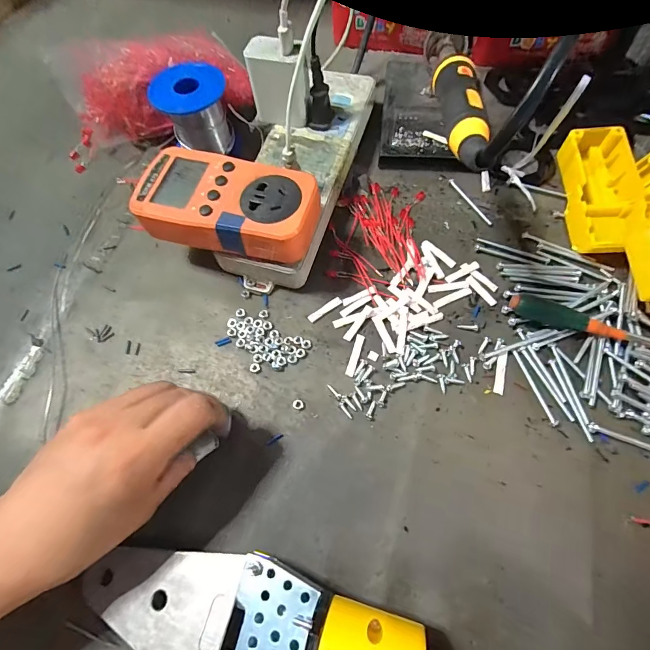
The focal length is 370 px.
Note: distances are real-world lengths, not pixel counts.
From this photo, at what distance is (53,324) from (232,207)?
0.586 ft

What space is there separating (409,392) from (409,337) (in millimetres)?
41

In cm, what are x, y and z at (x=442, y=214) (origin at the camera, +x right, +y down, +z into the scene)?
(10.2, -9.6, 32.3)

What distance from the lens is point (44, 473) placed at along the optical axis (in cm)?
17.9

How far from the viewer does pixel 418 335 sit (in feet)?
0.903

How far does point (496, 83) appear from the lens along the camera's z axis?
0.385 m

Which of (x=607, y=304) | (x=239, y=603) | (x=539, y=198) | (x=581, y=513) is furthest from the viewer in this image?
(x=539, y=198)

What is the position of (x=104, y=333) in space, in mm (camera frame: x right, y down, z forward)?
(-174, 6, 294)

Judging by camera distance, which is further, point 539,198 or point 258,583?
point 539,198

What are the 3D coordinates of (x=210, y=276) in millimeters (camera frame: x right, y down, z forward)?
(-95, -40, 309)

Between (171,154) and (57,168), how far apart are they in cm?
18.0

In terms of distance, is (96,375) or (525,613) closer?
(525,613)

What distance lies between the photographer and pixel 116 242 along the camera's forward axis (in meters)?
0.330

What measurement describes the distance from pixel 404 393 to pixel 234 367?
0.124m

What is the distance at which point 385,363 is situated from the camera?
10.51 inches

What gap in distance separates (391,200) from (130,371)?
25.7 centimetres

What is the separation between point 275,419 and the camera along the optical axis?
257 millimetres

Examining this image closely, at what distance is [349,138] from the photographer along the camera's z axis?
32.3 cm

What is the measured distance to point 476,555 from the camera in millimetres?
219

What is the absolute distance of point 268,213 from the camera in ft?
0.818

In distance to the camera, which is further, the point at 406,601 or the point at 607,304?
the point at 607,304

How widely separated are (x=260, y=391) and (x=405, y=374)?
0.104 meters

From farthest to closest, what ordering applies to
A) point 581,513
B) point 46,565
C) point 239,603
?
1. point 581,513
2. point 239,603
3. point 46,565
